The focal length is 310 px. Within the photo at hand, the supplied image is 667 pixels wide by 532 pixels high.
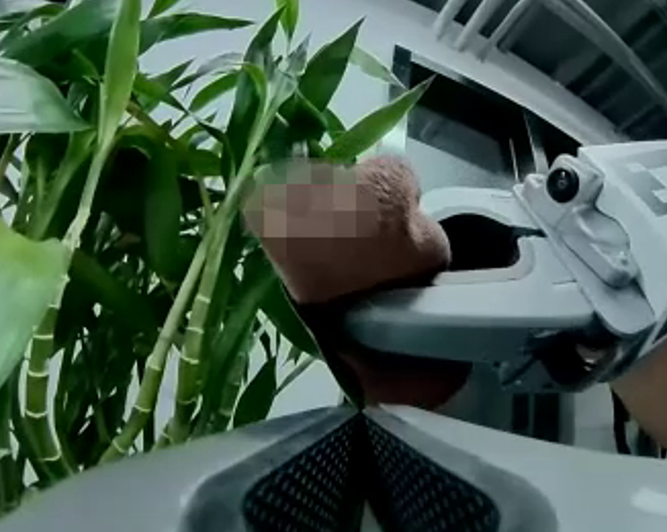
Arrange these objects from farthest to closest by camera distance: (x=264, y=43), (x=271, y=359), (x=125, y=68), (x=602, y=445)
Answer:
(x=602, y=445) → (x=271, y=359) → (x=264, y=43) → (x=125, y=68)

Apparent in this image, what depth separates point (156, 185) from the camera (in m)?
0.234

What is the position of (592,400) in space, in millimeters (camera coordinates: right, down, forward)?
(1010, 545, 931)

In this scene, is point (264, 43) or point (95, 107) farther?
point (264, 43)

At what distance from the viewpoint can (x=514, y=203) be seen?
0.493ft

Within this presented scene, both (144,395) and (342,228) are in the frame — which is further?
(144,395)

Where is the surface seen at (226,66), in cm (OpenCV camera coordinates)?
(-10.1, -18.1, 24.7)

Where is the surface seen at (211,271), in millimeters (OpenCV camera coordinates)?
(-97, 4, 239)

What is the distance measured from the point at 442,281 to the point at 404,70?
4.107 ft

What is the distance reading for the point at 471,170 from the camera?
1.141 metres

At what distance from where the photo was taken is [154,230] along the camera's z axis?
237 millimetres

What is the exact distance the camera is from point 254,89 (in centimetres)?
25.4

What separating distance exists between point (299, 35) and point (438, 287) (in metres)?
1.345

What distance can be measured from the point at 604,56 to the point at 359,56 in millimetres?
2233

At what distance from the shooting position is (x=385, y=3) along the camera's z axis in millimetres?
1334

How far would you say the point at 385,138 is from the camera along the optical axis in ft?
2.998

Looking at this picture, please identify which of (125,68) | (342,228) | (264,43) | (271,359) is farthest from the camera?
(271,359)

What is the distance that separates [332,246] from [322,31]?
1.407 metres

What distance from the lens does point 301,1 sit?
1.163 meters

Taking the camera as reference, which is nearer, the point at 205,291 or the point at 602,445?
the point at 205,291

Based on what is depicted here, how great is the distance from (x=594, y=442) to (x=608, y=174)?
1382 millimetres

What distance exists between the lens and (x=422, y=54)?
1.225m

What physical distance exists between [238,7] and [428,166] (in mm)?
1059
